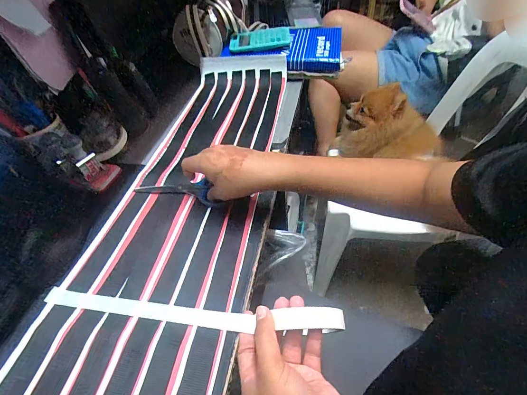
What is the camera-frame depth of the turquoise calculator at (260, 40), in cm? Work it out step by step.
Edges: (228, 45), (291, 35)
Real size parallel to the image plane ≈ 15.5 cm
Size in pixels = √((291 − 228)² + (45 − 35)²) = 64 px
Focal length ≈ 290 px
Distance = focal length × real size / size in pixels = 290 × 15.5 / 64 = 70.2 cm
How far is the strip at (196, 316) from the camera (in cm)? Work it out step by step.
Edges: (49, 303), (345, 324)
Real size parallel to the image plane ≈ 31.6 cm
Size in pixels = √((345 − 49)² + (324 − 303)²) = 297 px
Distance = focal length × real size / size in pixels = 290 × 31.6 / 297 = 30.9 cm
